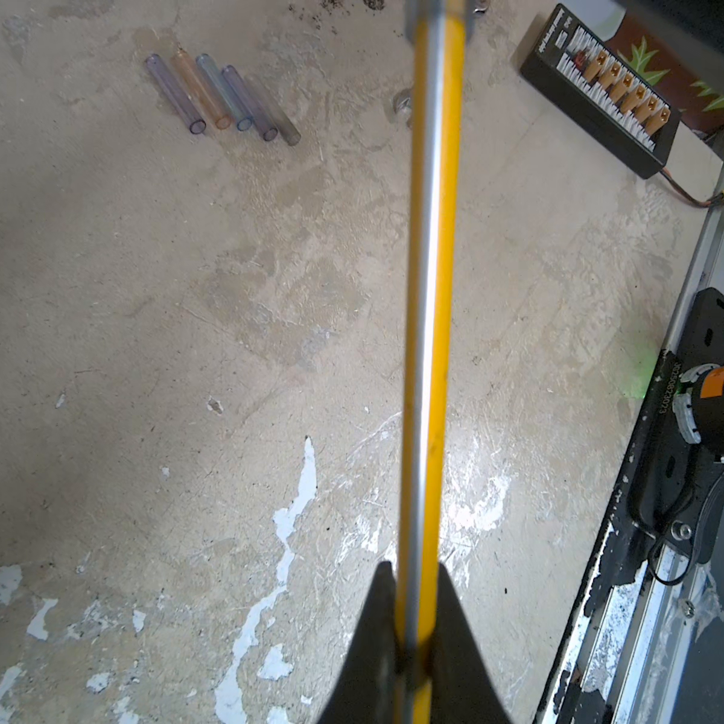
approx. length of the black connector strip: 5.6 inches.
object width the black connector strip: 2.7 inches.
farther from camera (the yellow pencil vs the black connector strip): The black connector strip.
